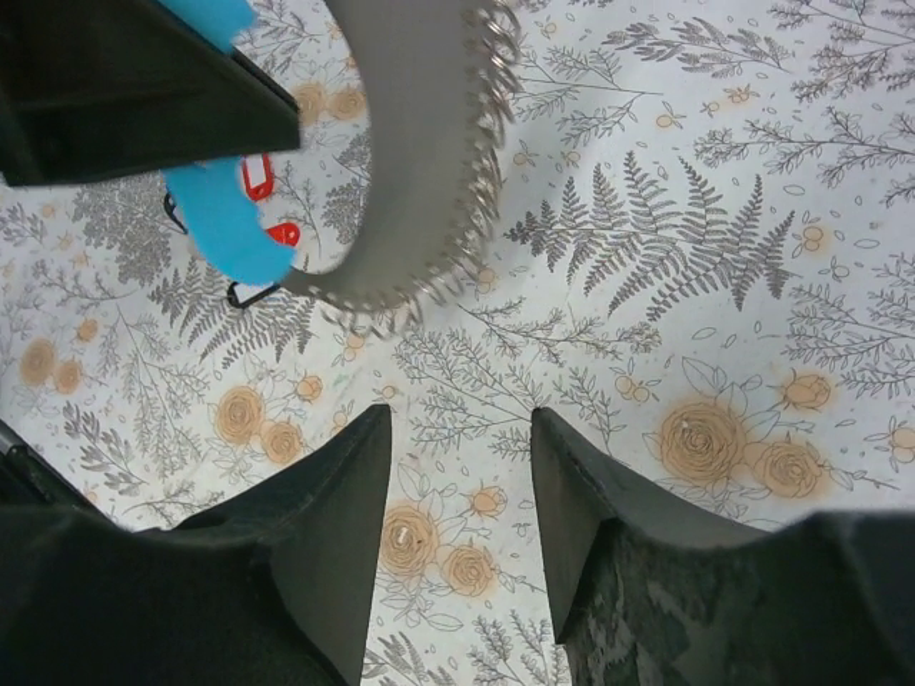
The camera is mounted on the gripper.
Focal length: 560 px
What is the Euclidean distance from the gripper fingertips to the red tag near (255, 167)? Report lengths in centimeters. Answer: 34.9 cm.
